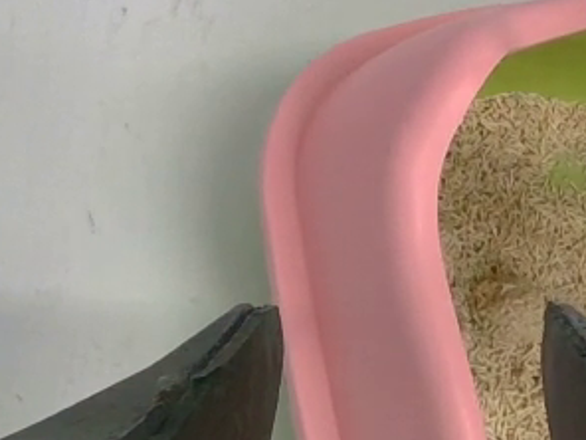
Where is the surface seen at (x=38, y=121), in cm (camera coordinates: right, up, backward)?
(-10.5, 4.1, -34.4)

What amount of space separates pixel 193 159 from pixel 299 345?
12.3 cm

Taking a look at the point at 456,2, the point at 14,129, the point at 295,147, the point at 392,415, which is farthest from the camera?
the point at 456,2

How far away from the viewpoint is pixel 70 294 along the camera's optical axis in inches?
13.10

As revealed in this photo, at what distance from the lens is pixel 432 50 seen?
0.758ft

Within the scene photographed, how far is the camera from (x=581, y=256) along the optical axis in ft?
1.275

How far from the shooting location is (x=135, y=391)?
101mm

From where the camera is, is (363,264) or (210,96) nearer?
(363,264)

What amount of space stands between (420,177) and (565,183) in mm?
206

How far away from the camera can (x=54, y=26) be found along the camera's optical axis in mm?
355

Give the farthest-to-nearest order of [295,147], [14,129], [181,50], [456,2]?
[456,2] > [181,50] > [14,129] > [295,147]

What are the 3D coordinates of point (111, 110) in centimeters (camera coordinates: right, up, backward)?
(-7.7, 4.8, -35.3)

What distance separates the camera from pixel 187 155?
14.06 inches

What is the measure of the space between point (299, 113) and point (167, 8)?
11.8cm

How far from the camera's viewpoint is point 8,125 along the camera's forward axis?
0.341 m

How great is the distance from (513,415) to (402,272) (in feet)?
0.499

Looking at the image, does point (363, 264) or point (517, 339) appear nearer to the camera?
point (363, 264)

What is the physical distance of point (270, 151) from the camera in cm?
28.1

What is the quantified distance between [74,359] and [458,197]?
18.3 cm

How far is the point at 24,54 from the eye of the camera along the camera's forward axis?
1.144 ft

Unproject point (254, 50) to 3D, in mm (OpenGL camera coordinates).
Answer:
(-17, 80, -376)

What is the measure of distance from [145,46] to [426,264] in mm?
198

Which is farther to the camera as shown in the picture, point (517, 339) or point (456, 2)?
point (456, 2)
